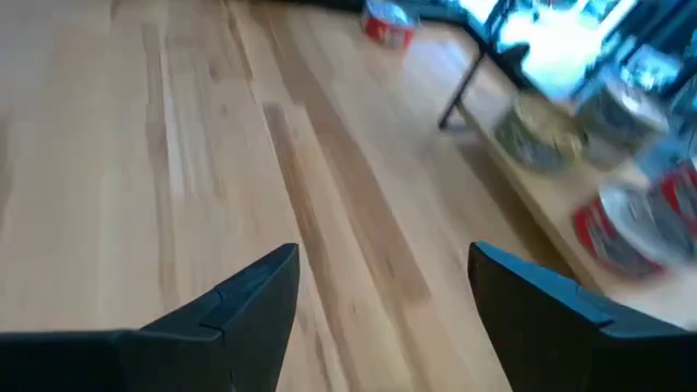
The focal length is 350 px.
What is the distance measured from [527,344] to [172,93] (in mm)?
352

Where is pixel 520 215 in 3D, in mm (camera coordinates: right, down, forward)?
(172, 19, 370)

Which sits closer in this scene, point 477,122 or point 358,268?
point 358,268

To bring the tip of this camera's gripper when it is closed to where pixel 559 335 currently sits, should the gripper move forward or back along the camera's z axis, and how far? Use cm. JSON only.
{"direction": "back", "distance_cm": 4.3}

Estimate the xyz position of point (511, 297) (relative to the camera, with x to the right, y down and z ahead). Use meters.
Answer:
(0.036, 0.024, 0.082)

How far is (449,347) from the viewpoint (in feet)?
0.832

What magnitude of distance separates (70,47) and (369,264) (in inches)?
13.39

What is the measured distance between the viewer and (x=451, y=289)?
286 millimetres

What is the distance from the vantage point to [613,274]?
28.6 cm

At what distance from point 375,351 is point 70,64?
1.166 feet

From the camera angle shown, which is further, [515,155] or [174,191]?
[515,155]

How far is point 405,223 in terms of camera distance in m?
0.315

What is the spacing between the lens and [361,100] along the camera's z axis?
41.3 centimetres

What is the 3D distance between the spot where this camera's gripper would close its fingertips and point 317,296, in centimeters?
15.3

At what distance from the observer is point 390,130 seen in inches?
15.51

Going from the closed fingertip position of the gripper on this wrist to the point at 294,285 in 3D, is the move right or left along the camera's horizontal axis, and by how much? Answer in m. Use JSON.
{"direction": "left", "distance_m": 0.028}

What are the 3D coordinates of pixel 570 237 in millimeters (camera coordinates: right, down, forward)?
(183, 35, 301)

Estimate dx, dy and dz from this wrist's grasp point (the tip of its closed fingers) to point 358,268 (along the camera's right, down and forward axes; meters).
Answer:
(-0.008, 0.036, 0.163)

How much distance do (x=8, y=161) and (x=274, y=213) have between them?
7.22 inches

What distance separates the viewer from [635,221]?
0.950 feet

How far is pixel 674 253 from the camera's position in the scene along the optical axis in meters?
0.275

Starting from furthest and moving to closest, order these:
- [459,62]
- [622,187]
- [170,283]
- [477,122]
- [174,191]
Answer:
[459,62] → [477,122] → [622,187] → [174,191] → [170,283]

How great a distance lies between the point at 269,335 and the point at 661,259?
12.24 inches

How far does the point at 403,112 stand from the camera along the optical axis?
42.3cm

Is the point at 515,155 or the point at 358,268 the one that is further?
the point at 515,155

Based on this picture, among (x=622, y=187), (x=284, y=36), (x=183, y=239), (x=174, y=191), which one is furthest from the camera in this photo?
(x=284, y=36)

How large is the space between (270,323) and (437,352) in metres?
0.202
